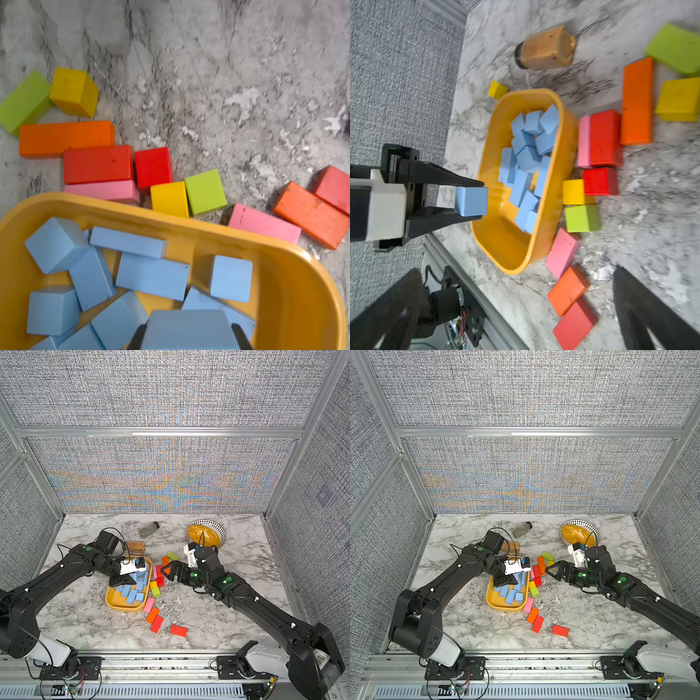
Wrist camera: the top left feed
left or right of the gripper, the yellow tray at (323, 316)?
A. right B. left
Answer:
A
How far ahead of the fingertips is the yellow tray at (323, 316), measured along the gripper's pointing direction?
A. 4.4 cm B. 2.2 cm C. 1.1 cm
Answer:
A
